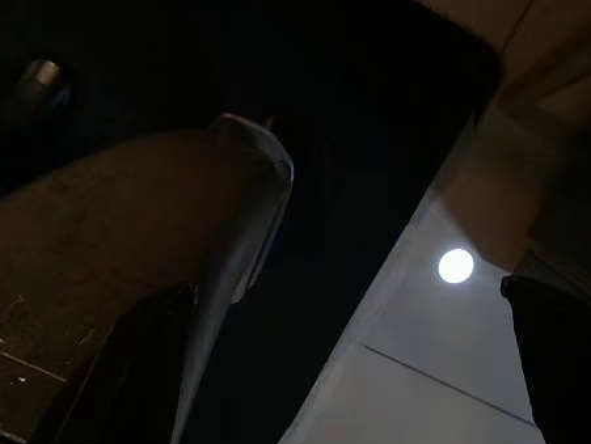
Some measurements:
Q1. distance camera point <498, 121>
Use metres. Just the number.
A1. 0.622

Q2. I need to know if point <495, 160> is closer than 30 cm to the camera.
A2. no

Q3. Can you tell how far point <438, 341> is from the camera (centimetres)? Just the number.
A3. 68.7

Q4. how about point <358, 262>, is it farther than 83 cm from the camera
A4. no

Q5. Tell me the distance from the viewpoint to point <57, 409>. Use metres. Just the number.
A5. 0.074

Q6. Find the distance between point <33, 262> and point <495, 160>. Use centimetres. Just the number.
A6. 59.9

